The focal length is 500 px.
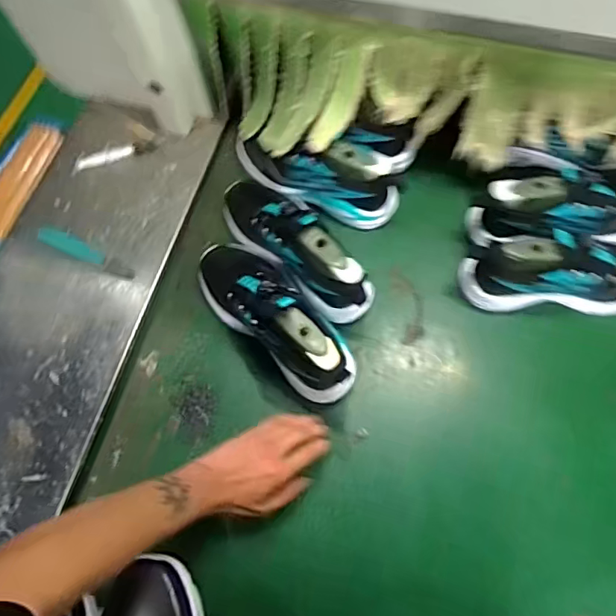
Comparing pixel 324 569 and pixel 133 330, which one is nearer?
pixel 324 569

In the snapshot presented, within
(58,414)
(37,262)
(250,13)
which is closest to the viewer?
(250,13)

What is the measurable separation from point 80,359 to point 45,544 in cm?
31.3

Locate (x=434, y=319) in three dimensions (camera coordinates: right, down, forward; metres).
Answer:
(0.175, 0.012, 0.690)

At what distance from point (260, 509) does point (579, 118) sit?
60.1 cm

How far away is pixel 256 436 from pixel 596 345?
459 millimetres

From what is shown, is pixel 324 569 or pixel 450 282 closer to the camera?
pixel 324 569

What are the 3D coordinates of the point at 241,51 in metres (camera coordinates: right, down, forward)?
(-0.089, -0.343, 0.635)

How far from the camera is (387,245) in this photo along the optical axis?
0.727 m

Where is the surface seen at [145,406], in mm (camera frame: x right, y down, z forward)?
(-204, 118, 674)

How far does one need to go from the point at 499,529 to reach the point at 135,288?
1.771 feet

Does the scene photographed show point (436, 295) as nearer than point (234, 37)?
No

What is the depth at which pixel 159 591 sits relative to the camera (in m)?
0.544

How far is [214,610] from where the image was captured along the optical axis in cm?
58.5

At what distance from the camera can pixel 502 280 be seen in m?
0.613

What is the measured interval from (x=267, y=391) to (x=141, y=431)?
0.160 m

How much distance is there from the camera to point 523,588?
58.9 cm

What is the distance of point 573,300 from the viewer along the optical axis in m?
0.674

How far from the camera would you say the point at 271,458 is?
0.597 m

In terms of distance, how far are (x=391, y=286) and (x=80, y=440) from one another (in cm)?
43.2

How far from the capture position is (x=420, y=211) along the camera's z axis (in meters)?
0.718

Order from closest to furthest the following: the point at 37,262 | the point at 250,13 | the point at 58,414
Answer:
the point at 250,13 → the point at 58,414 → the point at 37,262

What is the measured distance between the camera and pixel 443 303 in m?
0.699
